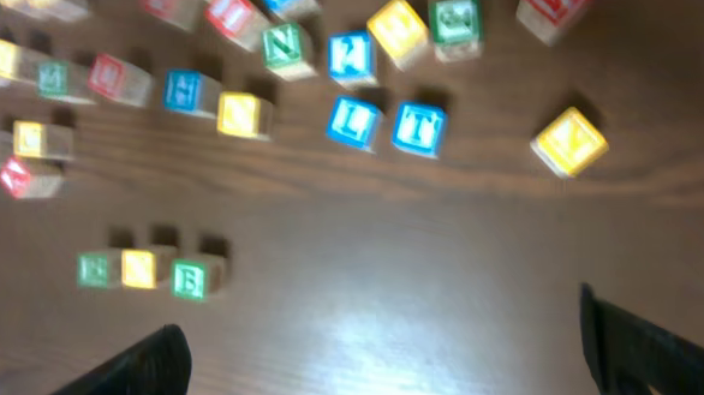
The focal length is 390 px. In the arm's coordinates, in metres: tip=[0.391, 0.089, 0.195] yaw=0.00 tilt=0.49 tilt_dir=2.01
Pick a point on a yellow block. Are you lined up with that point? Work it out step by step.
Yellow block: pixel (395, 25)
Where the gripper would land: (433, 255)
Gap right in the image ≈ -0.023 m
Gap up in the image ≈ 0.158 m
Image right, in the arm's axes = (cos(yaw), sin(yaw)) = (cos(0.00), sin(0.00)) = (1.000, 0.000)
Image up, in the arm's axes = (-sin(yaw), cos(yaw)) = (0.000, 1.000)
Move = gap right × image right + gap up × image up = -0.023 × (1.000, 0.000) + 0.158 × (0.000, 1.000) = (-0.023, 0.158) m
Target = tip + move = (0.391, 0.089) + (-0.023, 0.158) = (0.368, 0.247) m
Length of the move = √((-0.023)² + 0.158²) = 0.160 m
Lined up (within 0.02 m)? 0.160 ≥ 0.02, so no
